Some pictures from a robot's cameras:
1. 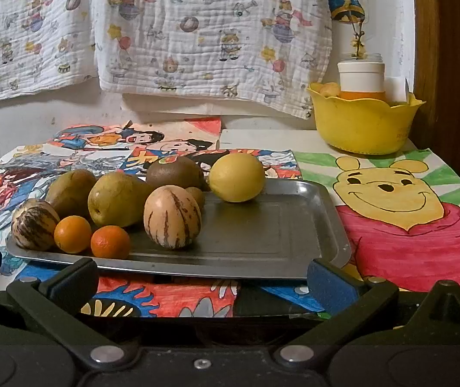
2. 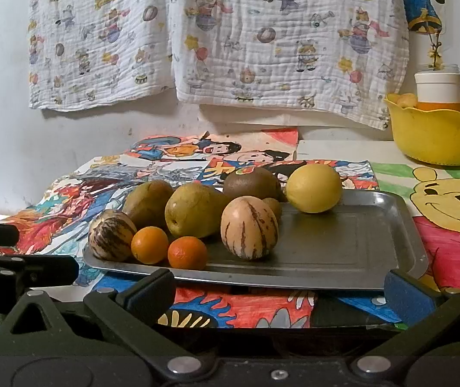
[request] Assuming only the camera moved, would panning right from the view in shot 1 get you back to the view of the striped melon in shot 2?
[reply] no
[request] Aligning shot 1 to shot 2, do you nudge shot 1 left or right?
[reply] right
